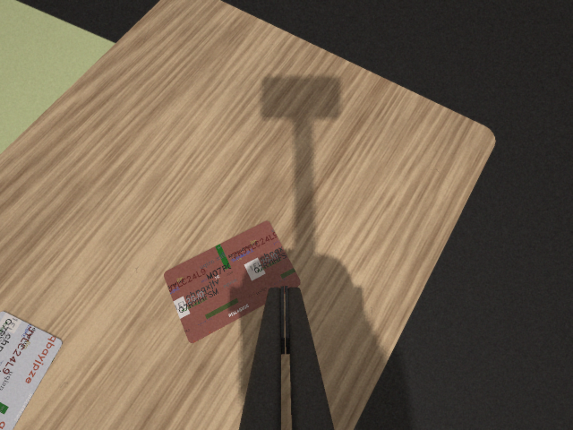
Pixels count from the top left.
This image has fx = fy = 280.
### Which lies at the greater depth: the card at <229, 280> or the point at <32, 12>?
The point at <32, 12>

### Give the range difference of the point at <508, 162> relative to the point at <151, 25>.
Roughly 62.4 cm

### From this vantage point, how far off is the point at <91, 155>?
Roughly 23.8 cm

